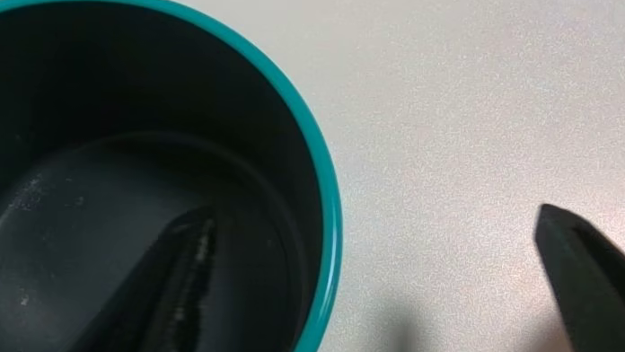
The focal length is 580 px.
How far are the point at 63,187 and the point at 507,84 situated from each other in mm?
146

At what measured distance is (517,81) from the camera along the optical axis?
0.195 meters

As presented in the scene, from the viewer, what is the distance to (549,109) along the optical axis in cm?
19.1

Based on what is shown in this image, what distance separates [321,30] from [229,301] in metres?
0.096

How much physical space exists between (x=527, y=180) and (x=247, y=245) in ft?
0.296

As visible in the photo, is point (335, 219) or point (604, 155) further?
point (604, 155)

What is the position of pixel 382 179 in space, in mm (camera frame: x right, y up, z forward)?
(22, -1, 182)

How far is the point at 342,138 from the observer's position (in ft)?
0.613

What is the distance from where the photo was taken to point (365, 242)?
0.175 m

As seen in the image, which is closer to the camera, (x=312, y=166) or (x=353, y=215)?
(x=312, y=166)

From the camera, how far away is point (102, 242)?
0.174 meters

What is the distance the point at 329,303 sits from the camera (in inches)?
4.25

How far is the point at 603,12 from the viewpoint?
8.07 inches

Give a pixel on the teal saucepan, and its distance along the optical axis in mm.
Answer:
(24, 206), 177 mm

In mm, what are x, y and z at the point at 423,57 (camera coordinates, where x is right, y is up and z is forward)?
(37, 40, 198)

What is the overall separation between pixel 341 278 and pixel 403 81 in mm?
69

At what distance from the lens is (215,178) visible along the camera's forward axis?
18.1cm

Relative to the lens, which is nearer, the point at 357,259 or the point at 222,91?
the point at 222,91
